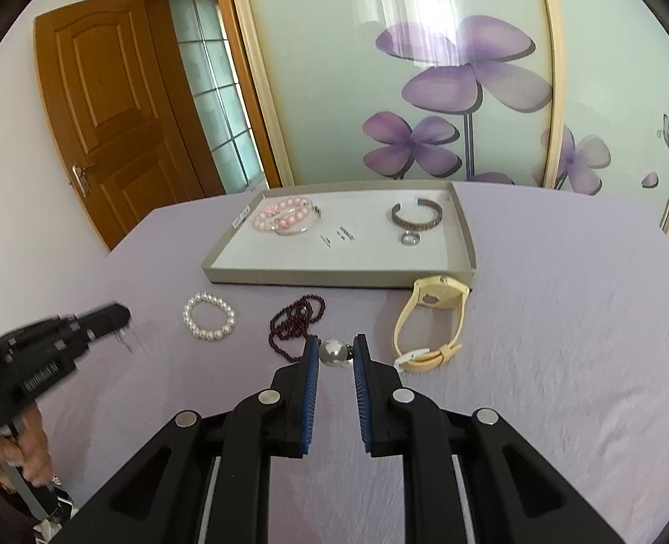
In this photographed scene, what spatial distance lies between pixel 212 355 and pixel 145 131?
1576mm

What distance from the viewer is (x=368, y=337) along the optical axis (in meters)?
0.226

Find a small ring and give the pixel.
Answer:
(411, 238)

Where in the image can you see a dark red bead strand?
[295, 326]

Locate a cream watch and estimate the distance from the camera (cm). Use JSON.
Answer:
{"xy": [430, 324], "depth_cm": 22.3}

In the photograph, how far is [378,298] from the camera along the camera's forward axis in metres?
0.255

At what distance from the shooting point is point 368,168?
0.769 meters

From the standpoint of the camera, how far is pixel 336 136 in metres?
0.715

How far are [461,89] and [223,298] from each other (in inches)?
28.17

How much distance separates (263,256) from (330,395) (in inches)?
7.94

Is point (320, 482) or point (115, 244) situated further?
point (115, 244)

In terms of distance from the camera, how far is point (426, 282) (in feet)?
0.700

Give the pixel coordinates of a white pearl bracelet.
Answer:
(209, 316)

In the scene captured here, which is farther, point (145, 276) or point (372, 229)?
point (145, 276)

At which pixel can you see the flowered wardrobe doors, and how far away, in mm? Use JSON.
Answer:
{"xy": [426, 97], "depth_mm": 579}

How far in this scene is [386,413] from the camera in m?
0.074

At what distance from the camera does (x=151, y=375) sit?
0.224m

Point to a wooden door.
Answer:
[110,102]

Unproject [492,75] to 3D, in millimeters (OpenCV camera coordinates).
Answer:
(404, -504, 479)

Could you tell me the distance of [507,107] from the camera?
524 mm

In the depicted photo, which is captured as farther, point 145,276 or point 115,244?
point 115,244

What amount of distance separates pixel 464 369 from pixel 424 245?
0.510 ft

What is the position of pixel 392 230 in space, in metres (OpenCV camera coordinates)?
(0.072, -0.051, 0.329)
